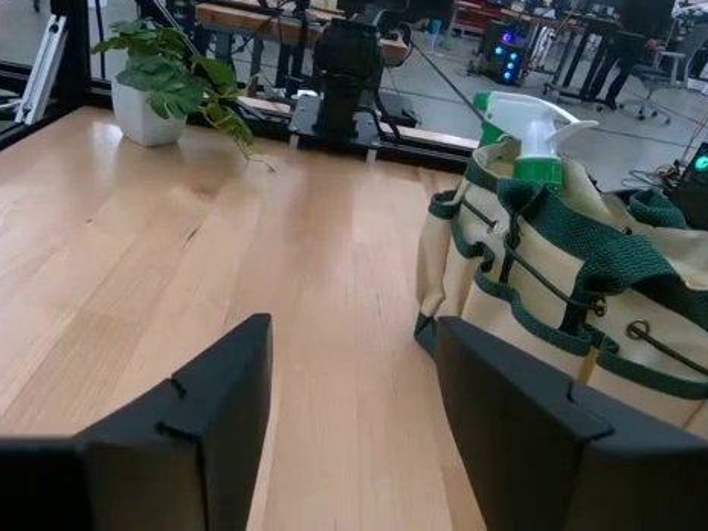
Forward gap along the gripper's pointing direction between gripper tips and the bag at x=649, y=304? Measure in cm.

Approximately 9.1 cm.

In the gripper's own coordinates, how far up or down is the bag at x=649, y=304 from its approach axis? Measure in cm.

Shift 3.7 cm down.

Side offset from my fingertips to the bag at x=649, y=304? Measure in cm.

Probably 13.1 cm right.

